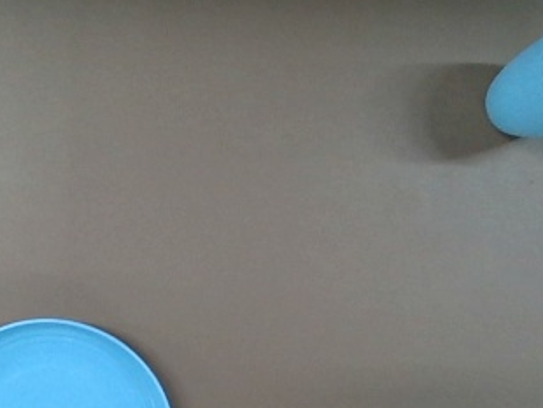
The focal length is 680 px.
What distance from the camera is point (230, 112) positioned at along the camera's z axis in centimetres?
55.3

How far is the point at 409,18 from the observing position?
584 mm

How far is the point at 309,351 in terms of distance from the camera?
55.0 centimetres

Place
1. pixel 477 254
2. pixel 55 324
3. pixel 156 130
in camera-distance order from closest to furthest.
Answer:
pixel 55 324, pixel 156 130, pixel 477 254

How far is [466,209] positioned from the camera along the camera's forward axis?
0.581 m

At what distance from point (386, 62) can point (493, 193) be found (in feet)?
0.448

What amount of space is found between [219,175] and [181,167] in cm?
3.1

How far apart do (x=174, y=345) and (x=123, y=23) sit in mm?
259

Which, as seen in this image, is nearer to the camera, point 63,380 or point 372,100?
point 63,380

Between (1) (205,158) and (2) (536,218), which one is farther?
(2) (536,218)

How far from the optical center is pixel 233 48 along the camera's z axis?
21.94 inches

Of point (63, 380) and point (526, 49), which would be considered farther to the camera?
point (526, 49)

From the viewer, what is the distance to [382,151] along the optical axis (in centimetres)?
57.2

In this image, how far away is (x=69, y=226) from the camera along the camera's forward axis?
524 millimetres

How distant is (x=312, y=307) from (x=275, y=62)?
197mm

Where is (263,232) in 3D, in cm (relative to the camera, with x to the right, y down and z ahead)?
(-0.7, 2.3, 55.1)

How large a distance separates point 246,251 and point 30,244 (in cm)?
17.2

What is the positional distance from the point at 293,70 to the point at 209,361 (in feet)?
0.792

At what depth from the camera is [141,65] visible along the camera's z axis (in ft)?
1.782

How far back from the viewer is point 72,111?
53.1 centimetres

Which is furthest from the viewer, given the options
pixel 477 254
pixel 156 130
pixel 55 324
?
pixel 477 254

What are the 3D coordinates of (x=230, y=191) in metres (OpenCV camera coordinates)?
(-0.034, -0.009, 0.548)

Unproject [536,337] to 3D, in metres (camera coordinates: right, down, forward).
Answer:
(0.215, 0.111, 0.584)
